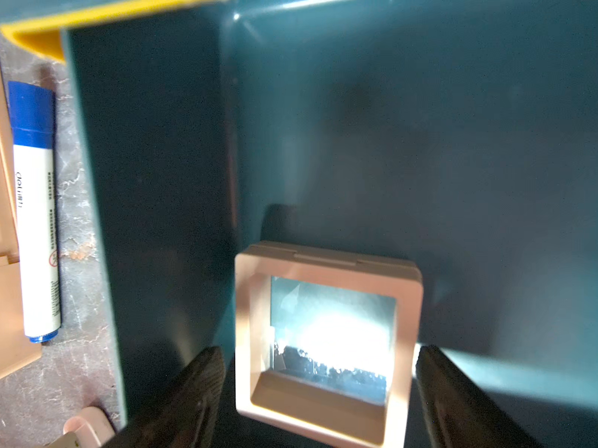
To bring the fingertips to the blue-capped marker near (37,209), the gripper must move 16.4 cm to the left, 2.7 cm up and 7.0 cm forward.
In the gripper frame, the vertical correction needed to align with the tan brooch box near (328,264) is 3.3 cm up.
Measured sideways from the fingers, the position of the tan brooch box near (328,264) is 0.4 cm to the right.
